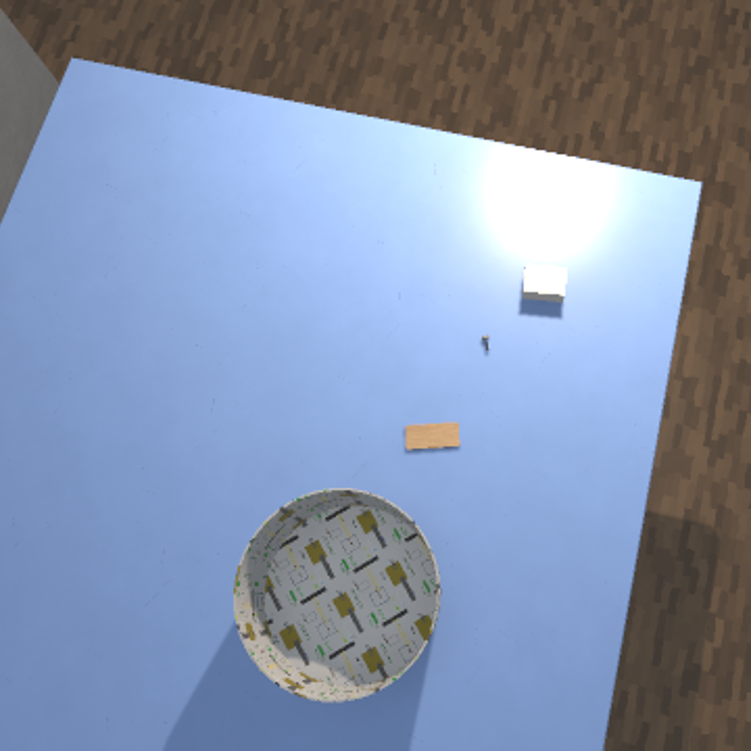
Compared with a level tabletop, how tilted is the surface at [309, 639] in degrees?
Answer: 0
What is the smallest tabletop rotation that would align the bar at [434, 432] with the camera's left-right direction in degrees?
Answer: 2
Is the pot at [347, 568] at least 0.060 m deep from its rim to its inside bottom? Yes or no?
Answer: yes
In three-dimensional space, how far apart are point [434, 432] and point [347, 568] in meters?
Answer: 0.205
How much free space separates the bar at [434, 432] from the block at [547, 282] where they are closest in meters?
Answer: 0.196
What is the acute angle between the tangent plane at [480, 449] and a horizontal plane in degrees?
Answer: 0
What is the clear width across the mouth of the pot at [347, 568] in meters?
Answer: 0.225
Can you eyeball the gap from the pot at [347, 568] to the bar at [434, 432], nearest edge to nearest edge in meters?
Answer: 0.082
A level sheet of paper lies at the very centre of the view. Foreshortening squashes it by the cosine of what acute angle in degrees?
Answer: 17
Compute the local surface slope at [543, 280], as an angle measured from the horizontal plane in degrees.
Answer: 1
